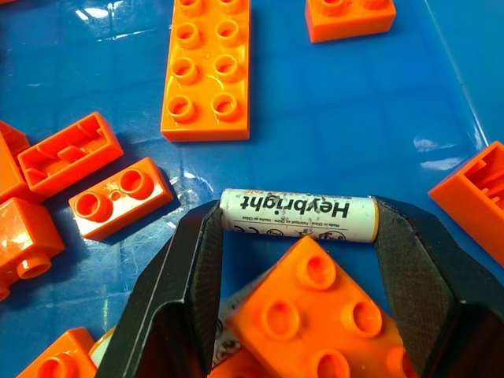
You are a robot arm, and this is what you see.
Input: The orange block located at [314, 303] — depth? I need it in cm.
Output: 8.4 cm
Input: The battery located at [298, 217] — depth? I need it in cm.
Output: 9.8 cm
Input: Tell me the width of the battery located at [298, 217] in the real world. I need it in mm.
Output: 14 mm
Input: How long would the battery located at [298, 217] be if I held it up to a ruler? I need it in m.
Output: 0.048 m
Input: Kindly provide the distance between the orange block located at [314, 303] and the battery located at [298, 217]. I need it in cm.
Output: 2.6 cm
